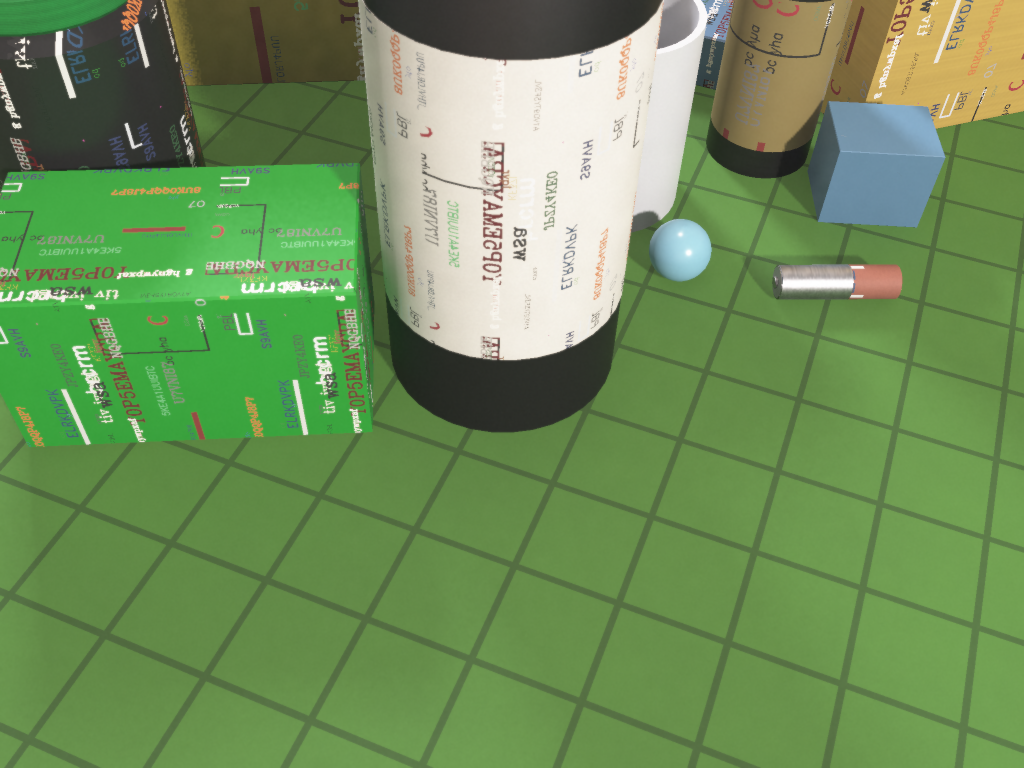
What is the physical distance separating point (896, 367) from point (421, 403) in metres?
0.187

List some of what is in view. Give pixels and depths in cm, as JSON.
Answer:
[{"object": "ball", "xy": [680, 250], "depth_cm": 42.7}, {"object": "battery", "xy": [837, 282], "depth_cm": 43.0}]

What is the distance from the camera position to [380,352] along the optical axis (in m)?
0.415

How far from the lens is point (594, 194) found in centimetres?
31.7

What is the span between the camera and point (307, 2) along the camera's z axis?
502mm

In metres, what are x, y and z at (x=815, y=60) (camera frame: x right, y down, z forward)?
(0.129, -0.137, 0.448)

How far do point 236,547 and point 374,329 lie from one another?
10.9cm

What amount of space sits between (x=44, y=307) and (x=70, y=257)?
0.071 ft

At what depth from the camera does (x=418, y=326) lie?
36.3 centimetres

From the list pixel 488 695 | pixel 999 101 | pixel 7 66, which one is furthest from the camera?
pixel 999 101

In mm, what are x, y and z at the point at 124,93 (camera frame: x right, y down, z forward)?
(-135, -101, 367)

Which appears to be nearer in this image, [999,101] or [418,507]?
[418,507]

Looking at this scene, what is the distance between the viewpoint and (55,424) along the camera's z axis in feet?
1.217

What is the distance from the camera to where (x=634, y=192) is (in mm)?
343

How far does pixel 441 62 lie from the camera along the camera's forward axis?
27.8 centimetres

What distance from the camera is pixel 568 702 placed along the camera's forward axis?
0.322 m

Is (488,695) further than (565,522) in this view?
No

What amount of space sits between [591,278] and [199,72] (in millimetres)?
282
